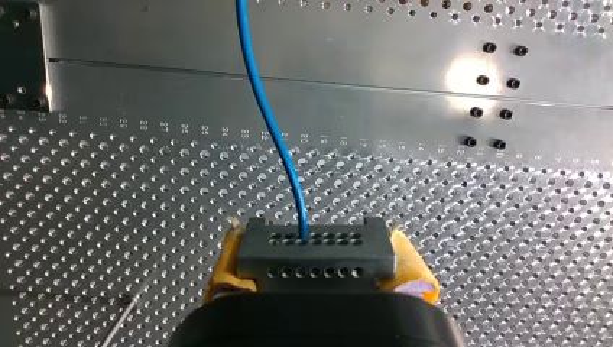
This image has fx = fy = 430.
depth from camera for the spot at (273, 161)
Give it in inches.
17.6 in
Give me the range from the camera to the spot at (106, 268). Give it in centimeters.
48.2 cm
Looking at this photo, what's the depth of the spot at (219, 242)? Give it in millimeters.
474 mm
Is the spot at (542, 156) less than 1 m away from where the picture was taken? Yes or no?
yes
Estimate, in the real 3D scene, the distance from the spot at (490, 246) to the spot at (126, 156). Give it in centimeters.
39.8 cm
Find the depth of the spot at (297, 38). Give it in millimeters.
409 mm
